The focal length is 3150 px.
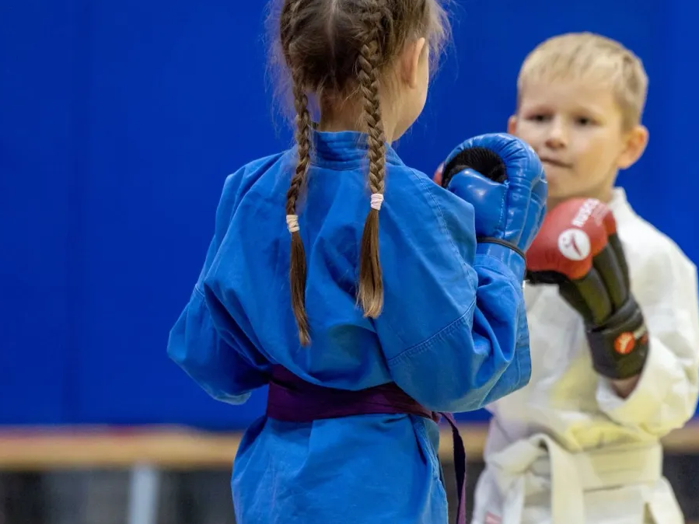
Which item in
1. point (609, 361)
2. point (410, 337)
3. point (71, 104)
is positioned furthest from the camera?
point (71, 104)

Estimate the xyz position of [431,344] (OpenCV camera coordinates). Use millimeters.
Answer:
(88, 89, 3415)

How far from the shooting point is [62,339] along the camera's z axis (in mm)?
10989

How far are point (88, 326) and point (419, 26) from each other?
7481 mm

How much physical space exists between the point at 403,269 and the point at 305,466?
263 millimetres

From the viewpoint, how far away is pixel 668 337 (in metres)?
5.13

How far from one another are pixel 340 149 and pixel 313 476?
368mm

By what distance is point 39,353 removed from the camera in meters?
10.9

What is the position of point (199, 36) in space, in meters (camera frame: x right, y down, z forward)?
(-0.54, -0.81, 11.30)

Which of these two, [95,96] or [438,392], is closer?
[438,392]

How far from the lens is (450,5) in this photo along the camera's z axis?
11506mm

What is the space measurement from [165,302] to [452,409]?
7.71 meters

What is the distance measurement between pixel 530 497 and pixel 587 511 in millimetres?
114

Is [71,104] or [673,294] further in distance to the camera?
[71,104]

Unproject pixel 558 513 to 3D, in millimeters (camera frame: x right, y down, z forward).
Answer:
(331, 398, 4977)

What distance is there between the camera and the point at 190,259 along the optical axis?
11.4 metres

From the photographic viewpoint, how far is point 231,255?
3.59 metres

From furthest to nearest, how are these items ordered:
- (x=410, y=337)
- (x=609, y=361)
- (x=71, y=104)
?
(x=71, y=104), (x=609, y=361), (x=410, y=337)

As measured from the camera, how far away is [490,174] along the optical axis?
396cm

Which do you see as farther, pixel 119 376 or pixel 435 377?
pixel 119 376

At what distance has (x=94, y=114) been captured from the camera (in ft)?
36.2

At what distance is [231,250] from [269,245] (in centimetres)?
6

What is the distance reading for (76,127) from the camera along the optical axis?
11.0m
